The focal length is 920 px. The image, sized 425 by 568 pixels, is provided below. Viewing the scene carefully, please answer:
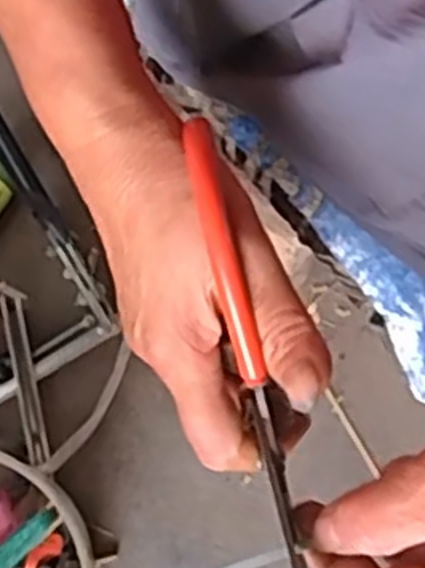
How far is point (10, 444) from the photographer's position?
1.953ft

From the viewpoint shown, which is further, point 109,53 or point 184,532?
point 184,532

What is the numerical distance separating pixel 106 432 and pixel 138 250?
0.313m

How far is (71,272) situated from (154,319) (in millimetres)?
288

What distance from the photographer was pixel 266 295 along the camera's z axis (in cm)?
30.1

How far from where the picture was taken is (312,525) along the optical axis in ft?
1.037

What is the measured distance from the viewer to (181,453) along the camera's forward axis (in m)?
0.605

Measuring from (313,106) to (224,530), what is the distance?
332 mm

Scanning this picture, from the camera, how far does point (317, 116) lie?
352 mm

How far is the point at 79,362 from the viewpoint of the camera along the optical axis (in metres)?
0.608

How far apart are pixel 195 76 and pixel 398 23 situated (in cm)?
13.0

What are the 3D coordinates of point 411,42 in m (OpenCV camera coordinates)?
(0.067, -0.081, 0.316)

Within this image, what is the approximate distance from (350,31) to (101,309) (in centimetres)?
31.9

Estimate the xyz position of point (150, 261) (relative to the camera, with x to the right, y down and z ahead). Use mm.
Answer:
(-21, -8, 314)

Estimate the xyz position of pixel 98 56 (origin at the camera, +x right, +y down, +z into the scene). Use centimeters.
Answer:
(-3.9, -7.7, 31.7)

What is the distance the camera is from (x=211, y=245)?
0.297 metres

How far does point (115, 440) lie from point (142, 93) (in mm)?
335

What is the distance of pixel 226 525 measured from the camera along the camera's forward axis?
592 millimetres

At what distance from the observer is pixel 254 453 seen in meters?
0.332

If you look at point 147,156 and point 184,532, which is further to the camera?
point 184,532
